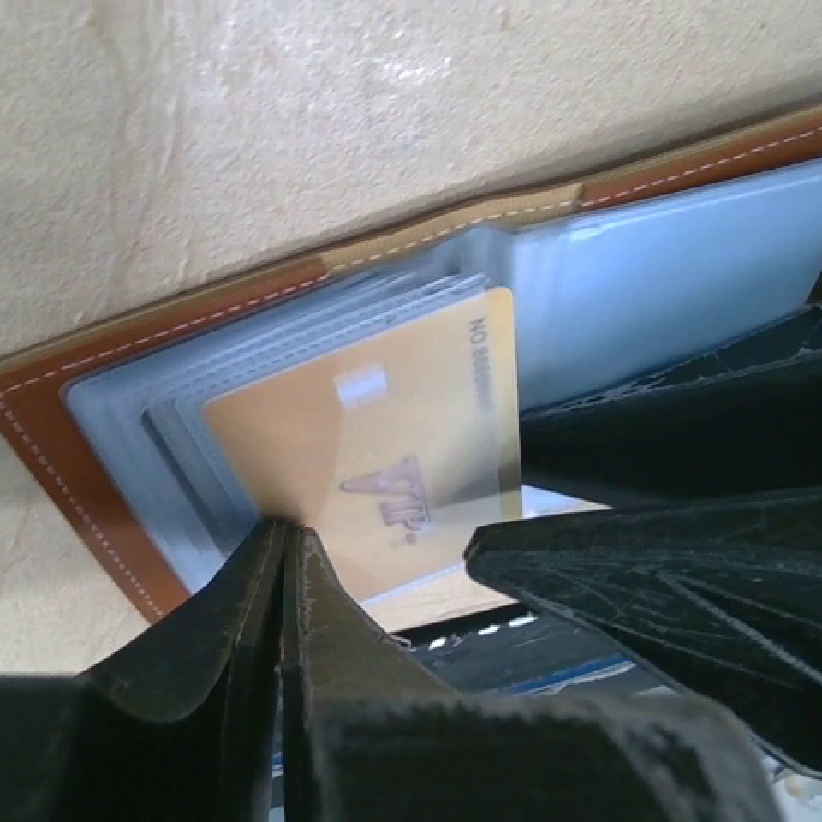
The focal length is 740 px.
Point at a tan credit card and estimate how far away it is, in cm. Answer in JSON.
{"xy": [370, 437], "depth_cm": 13.9}
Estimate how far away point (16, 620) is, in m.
0.163
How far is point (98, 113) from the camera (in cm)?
9.1
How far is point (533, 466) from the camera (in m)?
0.165
